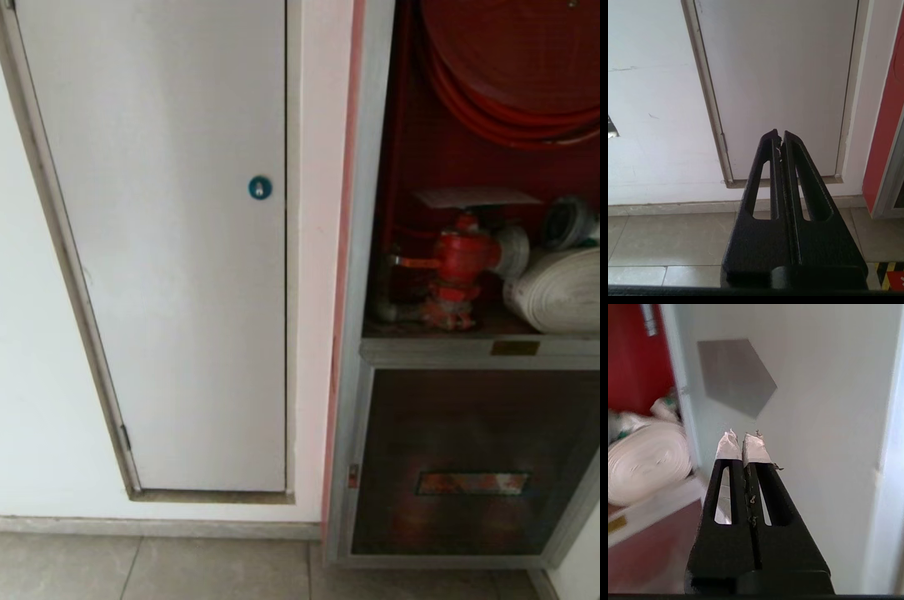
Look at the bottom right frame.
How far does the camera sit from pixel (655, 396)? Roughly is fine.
I'd estimate 77 cm.
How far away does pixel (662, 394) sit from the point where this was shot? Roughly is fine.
Roughly 78 cm from the viewpoint.
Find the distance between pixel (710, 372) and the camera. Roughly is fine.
Maybe 53 cm.
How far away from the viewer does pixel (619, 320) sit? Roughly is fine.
Roughly 64 cm.
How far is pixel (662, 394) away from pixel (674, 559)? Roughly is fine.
Just about 51 cm.
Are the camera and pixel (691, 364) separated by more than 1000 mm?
nope
